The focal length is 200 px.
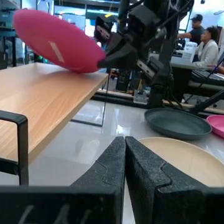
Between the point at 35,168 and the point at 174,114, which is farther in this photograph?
the point at 174,114

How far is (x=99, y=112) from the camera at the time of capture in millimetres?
655

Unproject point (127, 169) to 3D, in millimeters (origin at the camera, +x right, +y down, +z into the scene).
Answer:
(7, 25, 89)

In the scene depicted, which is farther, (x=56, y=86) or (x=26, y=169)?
(x=56, y=86)

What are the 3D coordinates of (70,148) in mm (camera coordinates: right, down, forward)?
(-92, 81, 444)

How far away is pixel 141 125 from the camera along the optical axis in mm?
601

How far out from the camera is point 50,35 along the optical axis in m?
0.35

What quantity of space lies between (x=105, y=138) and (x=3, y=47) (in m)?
4.07

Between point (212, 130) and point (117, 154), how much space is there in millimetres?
611

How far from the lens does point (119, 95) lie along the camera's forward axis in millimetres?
809

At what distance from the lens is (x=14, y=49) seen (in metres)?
3.92

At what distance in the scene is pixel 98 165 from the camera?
7.3cm

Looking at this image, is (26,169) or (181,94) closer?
(26,169)

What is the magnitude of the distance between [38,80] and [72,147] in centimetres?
17.3

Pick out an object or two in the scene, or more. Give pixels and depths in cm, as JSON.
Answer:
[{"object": "table", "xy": [30, 93], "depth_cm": 27.9}]

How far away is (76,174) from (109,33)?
0.30m

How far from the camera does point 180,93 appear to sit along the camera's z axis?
1060mm

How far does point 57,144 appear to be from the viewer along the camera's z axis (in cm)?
45.4
